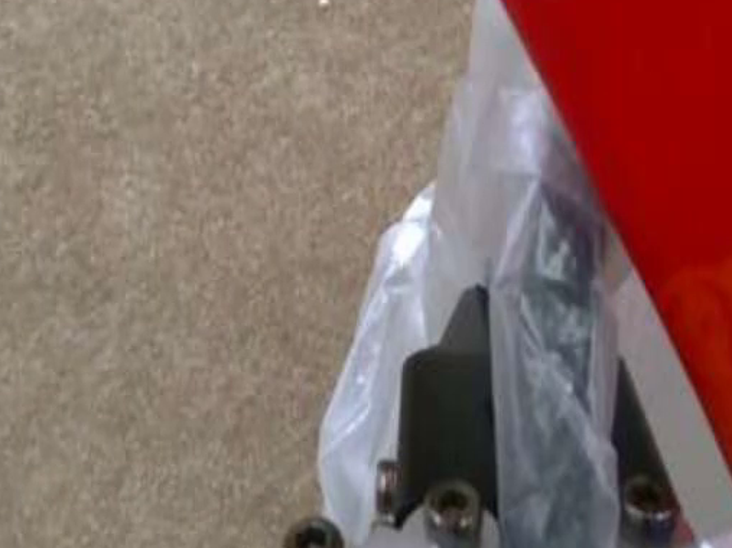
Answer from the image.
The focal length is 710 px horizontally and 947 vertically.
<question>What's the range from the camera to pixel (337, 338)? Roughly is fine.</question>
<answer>Maybe 0.35 m.</answer>
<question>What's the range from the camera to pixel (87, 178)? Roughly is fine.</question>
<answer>Maybe 0.36 m.</answer>
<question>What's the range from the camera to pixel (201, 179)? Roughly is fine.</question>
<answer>Maybe 0.37 m.</answer>
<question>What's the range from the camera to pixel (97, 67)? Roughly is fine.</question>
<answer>Maybe 0.38 m.</answer>
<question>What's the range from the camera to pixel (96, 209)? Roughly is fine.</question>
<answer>Maybe 0.36 m.</answer>
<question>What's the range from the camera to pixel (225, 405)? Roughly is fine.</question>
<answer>Maybe 0.33 m.</answer>
